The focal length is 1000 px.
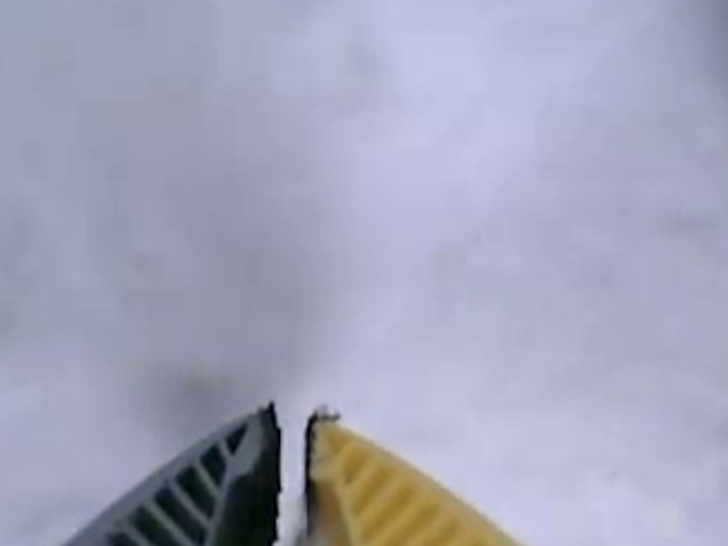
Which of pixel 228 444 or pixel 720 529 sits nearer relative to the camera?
pixel 228 444

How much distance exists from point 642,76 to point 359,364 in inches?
2.08

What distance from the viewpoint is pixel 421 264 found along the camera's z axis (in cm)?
13.2

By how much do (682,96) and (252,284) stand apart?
0.201ft

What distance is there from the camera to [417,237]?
0.132 metres

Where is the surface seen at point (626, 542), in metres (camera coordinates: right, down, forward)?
(0.037, 0.038, 0.143)

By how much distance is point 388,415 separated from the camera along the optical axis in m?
0.136

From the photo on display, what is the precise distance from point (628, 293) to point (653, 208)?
0.012 metres

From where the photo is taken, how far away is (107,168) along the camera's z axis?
126mm

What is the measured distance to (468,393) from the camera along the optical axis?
136mm

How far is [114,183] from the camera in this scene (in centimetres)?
12.7

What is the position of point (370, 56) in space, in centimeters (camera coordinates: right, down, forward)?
(0.1, -2.7, 12.7)

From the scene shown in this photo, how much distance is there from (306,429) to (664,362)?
0.050 meters

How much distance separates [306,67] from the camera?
0.415 ft

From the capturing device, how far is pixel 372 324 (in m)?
0.133

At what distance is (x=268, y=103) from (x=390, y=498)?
5.1 cm

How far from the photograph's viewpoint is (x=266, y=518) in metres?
0.118

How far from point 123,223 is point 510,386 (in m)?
0.056

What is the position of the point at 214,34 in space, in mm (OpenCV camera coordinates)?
(-18, -29, 125)
